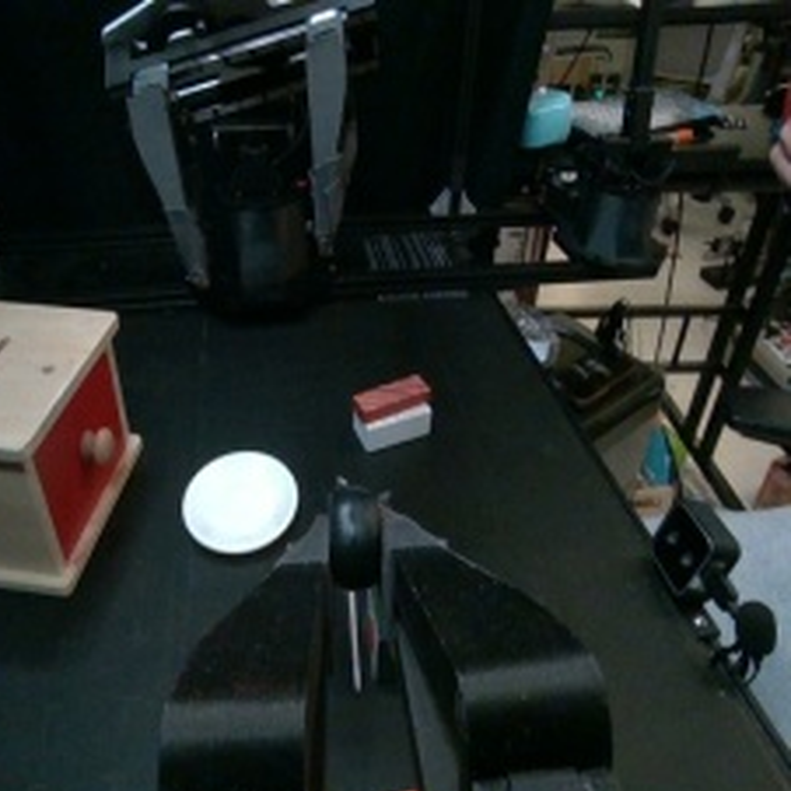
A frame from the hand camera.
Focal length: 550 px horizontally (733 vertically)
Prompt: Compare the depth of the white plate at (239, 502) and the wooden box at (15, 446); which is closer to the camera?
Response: The closer one is the wooden box.

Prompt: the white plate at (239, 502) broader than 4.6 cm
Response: Yes

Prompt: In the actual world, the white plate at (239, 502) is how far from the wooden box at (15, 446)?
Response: Around 0.180 m.

